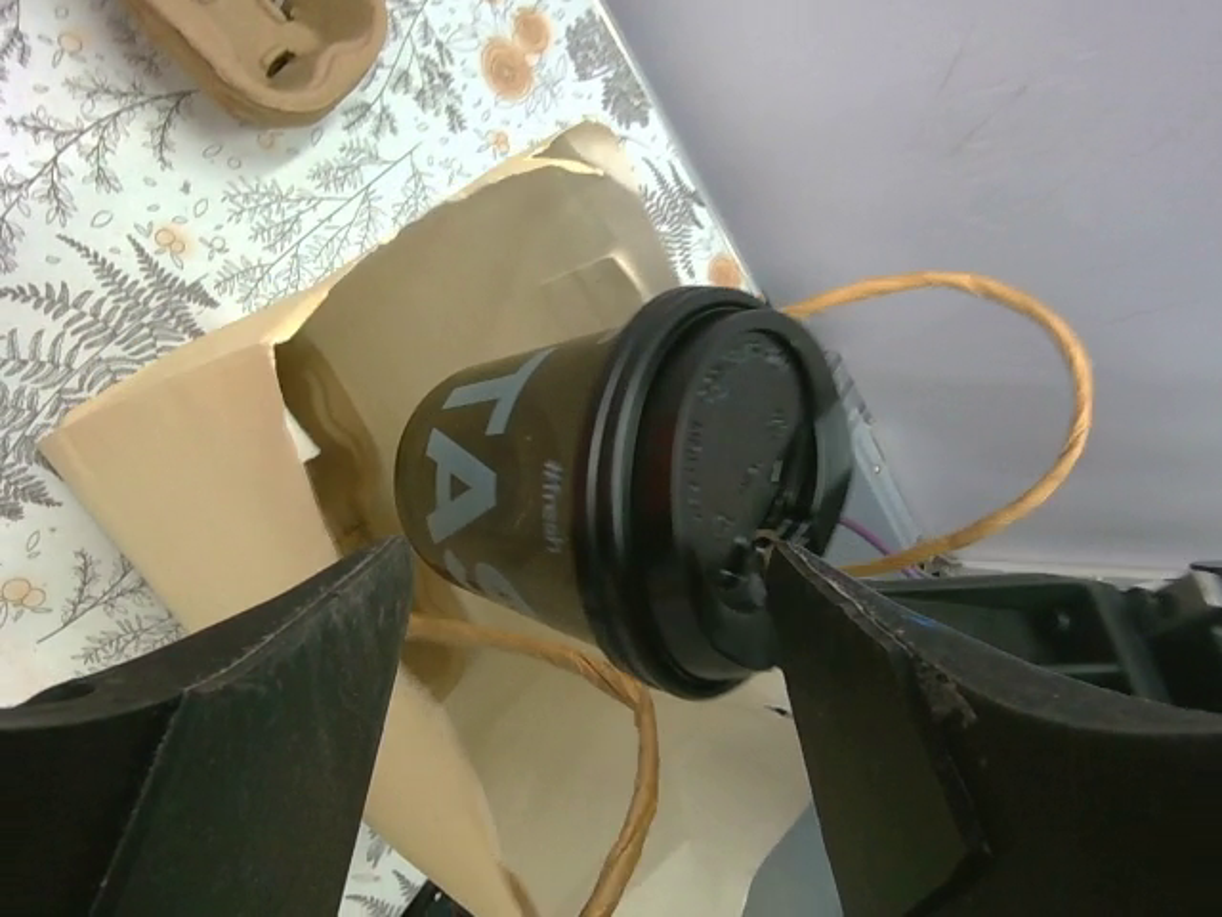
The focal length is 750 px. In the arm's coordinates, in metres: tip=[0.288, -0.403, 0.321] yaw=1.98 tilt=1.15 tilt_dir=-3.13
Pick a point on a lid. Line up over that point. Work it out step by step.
Lid: pixel (736, 490)
Where the gripper would land: (573, 555)
Error right in the image ≈ 0.027 m
Error up in the image ≈ 0.014 m
Image right, in the arm's axes = (cos(yaw), sin(yaw)) = (cos(1.98), sin(1.98)) = (-0.398, 0.917)
Image up, in the arm's axes = (-sin(yaw), cos(yaw)) = (-0.917, -0.398)
Move = error right × image right + error up × image up = 0.027 × (-0.398, 0.917) + 0.014 × (-0.917, -0.398) = (-0.024, 0.019) m
Target = tip + move = (0.288, -0.403) + (-0.024, 0.019) = (0.264, -0.384) m
Distance to move = √((-0.024)² + 0.019²) = 0.031 m
Lined up already (within 0.02 m)? 0.031 ≥ 0.02, so no
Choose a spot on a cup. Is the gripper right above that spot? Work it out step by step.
Cup: pixel (501, 490)
Where the gripper would land: (573, 555)
Error right in the image ≈ -0.003 m
Error up in the image ≈ 0.015 m
Image right, in the arm's axes = (cos(yaw), sin(yaw)) = (cos(1.98), sin(1.98)) = (-0.398, 0.917)
Image up, in the arm's axes = (-sin(yaw), cos(yaw)) = (-0.917, -0.398)
Move = error right × image right + error up × image up = -0.003 × (-0.398, 0.917) + 0.015 × (-0.917, -0.398) = (-0.013, -0.009) m
Target = tip + move = (0.288, -0.403) + (-0.013, -0.009) = (0.275, -0.412) m
Distance to move = √((-0.013)² + (-0.009)²) = 0.016 m
Lined up (within 0.02 m)? 0.016 < 0.02, so yes
